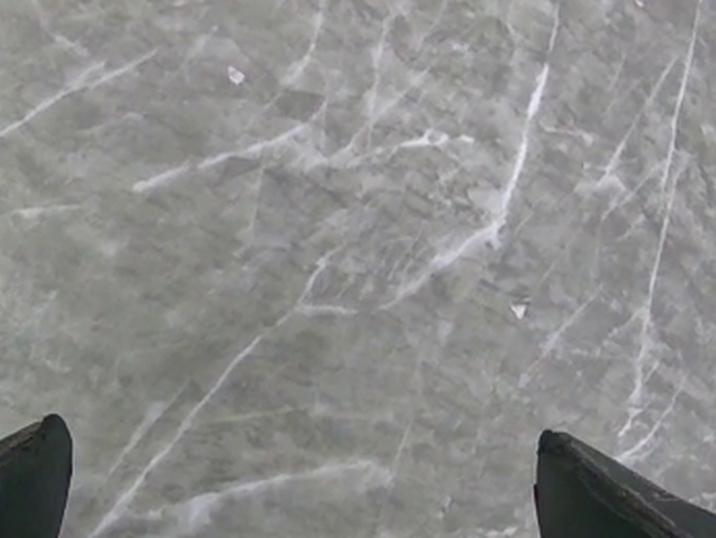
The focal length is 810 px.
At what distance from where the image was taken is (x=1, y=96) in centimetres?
29.9

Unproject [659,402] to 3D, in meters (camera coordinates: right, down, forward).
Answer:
(0.168, 0.075, 0.451)

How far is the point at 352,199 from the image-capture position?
1.205ft

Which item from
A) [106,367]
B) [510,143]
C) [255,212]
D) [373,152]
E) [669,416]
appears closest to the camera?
[106,367]

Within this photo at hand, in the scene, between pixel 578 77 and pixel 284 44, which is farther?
pixel 578 77

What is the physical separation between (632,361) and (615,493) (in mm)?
355

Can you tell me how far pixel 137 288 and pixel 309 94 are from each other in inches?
4.54

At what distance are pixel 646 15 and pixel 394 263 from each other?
223 mm

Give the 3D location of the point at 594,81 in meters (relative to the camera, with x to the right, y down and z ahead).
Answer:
(0.126, -0.099, 0.447)

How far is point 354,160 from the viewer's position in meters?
0.370

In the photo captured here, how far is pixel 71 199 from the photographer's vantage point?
0.308 m

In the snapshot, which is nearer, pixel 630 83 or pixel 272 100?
pixel 272 100

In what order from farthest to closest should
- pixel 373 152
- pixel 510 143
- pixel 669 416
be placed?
pixel 669 416 → pixel 510 143 → pixel 373 152

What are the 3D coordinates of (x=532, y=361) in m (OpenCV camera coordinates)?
(0.088, 0.047, 0.409)

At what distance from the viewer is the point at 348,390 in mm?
357

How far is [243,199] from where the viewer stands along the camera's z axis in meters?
0.342

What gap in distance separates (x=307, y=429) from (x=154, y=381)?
0.070m

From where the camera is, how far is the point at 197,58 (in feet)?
1.110

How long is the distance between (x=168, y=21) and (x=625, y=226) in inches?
10.31

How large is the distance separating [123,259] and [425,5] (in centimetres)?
19.1

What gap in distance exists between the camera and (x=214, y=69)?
13.44 inches

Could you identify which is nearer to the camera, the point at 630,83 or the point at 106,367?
the point at 106,367

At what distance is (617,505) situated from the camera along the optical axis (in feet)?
0.344
